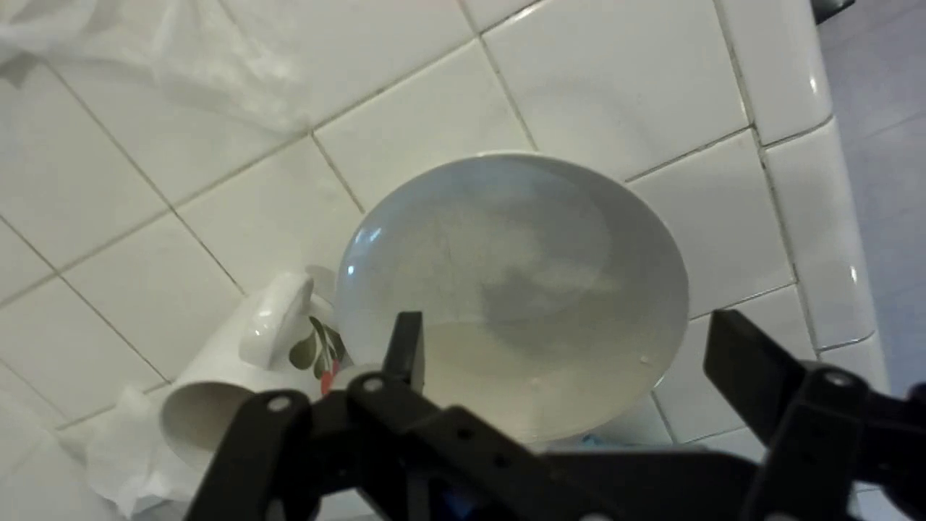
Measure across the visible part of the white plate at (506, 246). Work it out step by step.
Actual size ≈ 20.8 cm
Opposite edges: (364, 217), (672, 360)
Size in the image = √((672 - 364)² + (360 - 217)²) = 340 px
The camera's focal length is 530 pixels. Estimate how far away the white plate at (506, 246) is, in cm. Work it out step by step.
Distance from the camera = focal length × actual size / size in the image = 530 × 20.8 / 340 = 32.4 cm
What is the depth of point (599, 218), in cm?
30.9
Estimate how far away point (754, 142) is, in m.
0.293
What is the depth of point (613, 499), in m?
0.080
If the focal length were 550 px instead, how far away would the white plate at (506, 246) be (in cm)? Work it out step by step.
Distance from the camera = focal length × actual size / size in the image = 550 × 20.8 / 340 = 33.6 cm
